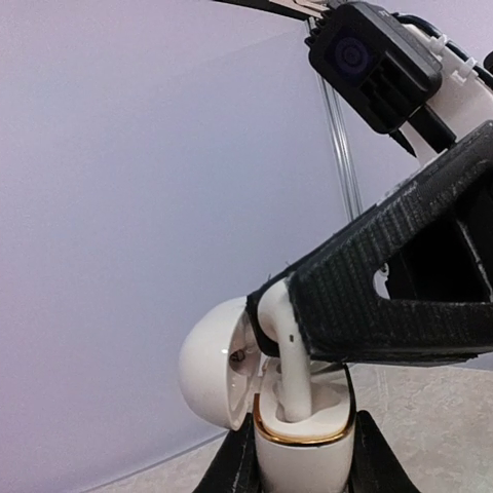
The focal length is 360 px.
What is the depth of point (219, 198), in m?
0.70
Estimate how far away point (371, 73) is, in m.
0.12
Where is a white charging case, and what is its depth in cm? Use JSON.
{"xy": [305, 442], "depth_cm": 6.3}
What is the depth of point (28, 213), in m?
0.47
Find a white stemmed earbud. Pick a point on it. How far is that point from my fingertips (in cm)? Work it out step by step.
Where the fingertips would meet: at (302, 426), depth ≈ 9.4 cm
White stemmed earbud: at (289, 359), depth ≈ 6.8 cm
Ahead = object depth - fingertip depth = 6.8 - 9.4 = -2.6 cm
Right of the fingertips ≈ -0.3 cm
Down from the fingertips ≈ -2.9 cm
Straight-line distance = sqrt(ahead^2 + right^2 + down^2) = sqrt((-2.6)^2 + (-0.3)^2 + (-2.9)^2) = 3.9 cm
